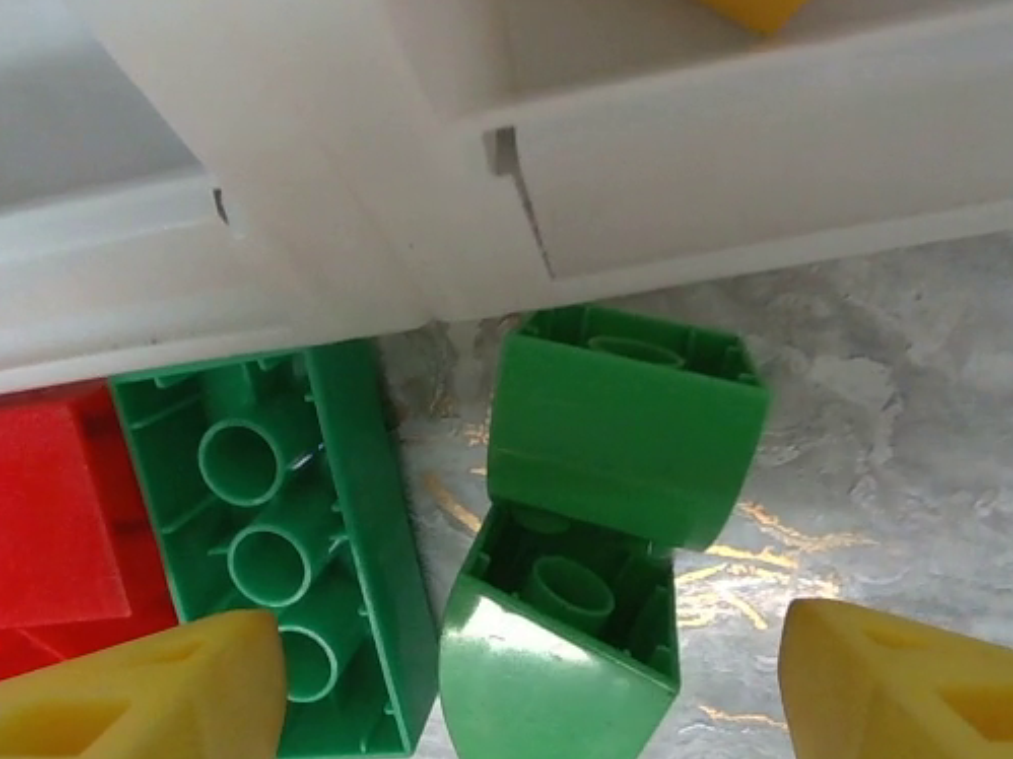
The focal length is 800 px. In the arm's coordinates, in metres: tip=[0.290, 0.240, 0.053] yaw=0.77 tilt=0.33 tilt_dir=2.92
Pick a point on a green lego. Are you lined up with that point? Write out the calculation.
Green lego: pixel (266, 467)
Where the gripper would land: (542, 620)
Gap right in the image: about -0.042 m
Gap up in the image: about 0.014 m
Image right, in the arm's axes = (cos(yaw), sin(yaw)) = (cos(0.77), sin(0.77)) = (0.718, 0.696)
Image up, in the arm's axes = (-sin(yaw), cos(yaw)) = (-0.696, 0.718)
Move = gap right * image right + gap up * image up = -0.042 * (0.718, 0.696) + 0.014 * (-0.696, 0.718) = (-0.040, -0.019) m
Goal = tip + move = (0.290, 0.240) + (-0.040, -0.019) = (0.250, 0.221) m
Length of the move = sqrt((-0.040)^2 + (-0.019)^2) = 0.044 m
Lined up (within 0.02 m)? 0.044 >= 0.02, so no
